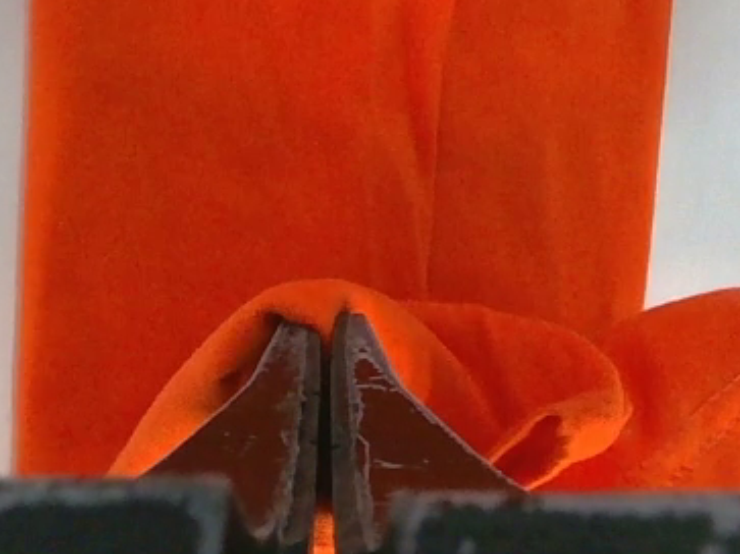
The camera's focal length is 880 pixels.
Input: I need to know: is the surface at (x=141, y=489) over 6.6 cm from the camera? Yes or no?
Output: no
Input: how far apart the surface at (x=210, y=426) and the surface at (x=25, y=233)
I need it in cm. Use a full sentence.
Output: In the real scene, the surface at (x=210, y=426) and the surface at (x=25, y=233) are separated by 11.7 cm, point to point.
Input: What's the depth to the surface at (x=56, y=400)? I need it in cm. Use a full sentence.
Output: The z-distance from the camera to the surface at (x=56, y=400) is 19.7 cm.
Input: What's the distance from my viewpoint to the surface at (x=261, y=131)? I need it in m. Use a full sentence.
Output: The surface at (x=261, y=131) lies at roughly 0.212 m from the camera.
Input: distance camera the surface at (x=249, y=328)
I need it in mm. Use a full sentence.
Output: The z-distance from the camera to the surface at (x=249, y=328) is 142 mm.
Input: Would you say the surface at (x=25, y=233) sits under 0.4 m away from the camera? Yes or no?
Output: yes
